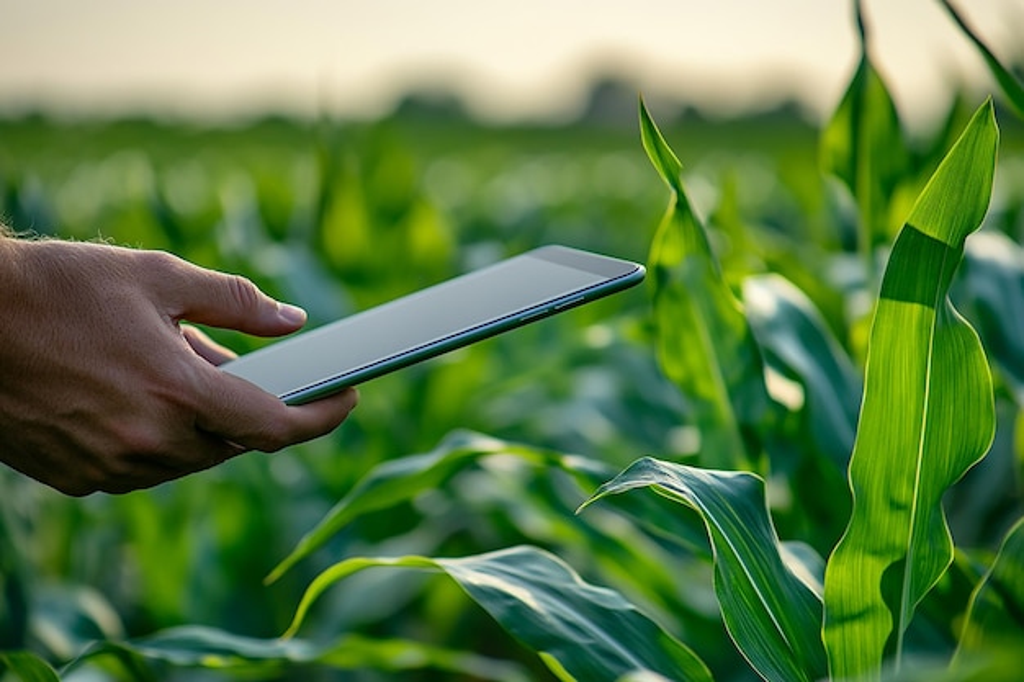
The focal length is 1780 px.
### Actual length of the tablet, please. I need it in centimeters.
I'd guess 19.4 cm.

